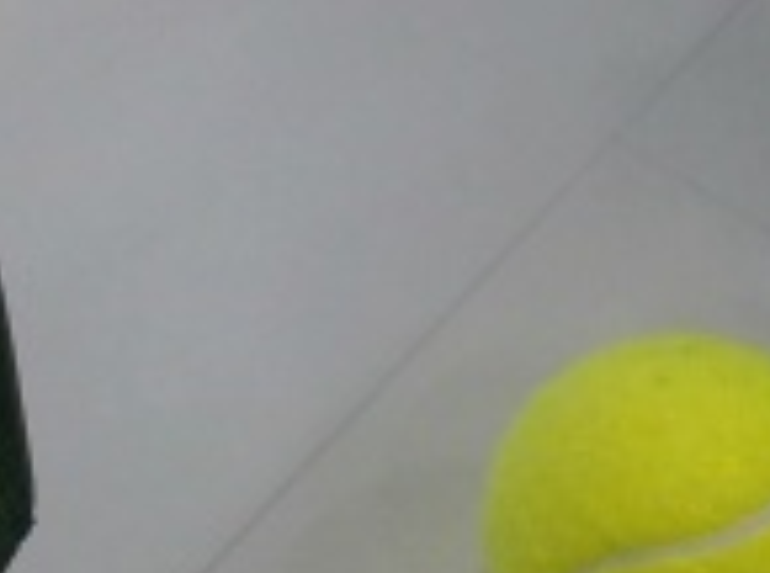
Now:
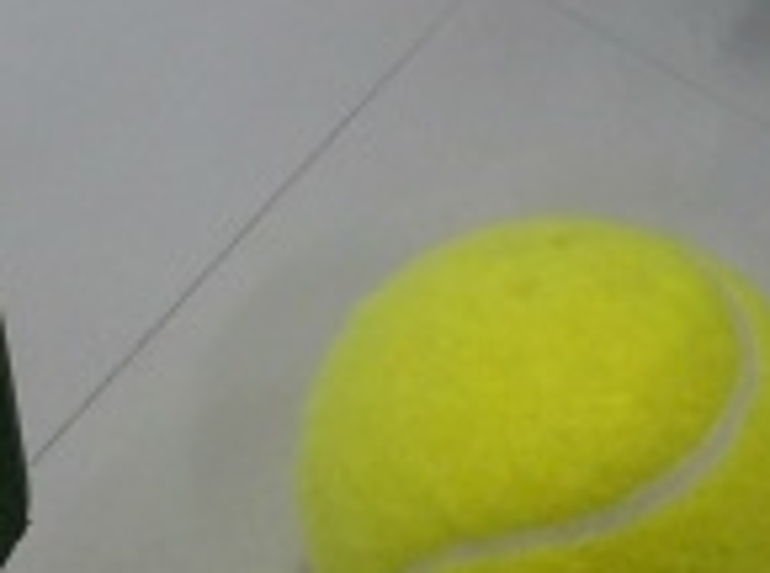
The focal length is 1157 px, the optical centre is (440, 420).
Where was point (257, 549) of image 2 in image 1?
out of view
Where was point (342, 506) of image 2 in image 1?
[527, 530]
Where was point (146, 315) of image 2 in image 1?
[352, 400]
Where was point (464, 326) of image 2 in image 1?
[621, 404]
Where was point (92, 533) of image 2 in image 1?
[315, 560]
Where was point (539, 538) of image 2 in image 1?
[672, 552]
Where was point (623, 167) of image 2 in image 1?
[722, 299]
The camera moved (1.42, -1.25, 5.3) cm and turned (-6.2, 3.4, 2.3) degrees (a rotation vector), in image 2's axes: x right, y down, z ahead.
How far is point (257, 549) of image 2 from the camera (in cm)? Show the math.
In image 1: out of view, so can't triangulate
Estimated depth: about 17.1 cm
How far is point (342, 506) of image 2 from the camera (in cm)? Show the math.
In image 1: (527, 530)
Lens distortion: small
Without the rotation = (527, 530) rotated by (6.2, -3.4, -2.3) degrees = (460, 402)
Disparity in x = 460 - 342 = 118 px
Pixels from centre = 460 - 440 = 20 px
Depth = (focal length * move right - pixels from centre * move ahead) / disparity = (1157 * 1.42 - 20 * 5.3) / 118 = (1642.94 - 106) / 118 = 1536.94 / 118 = 13.0 cm
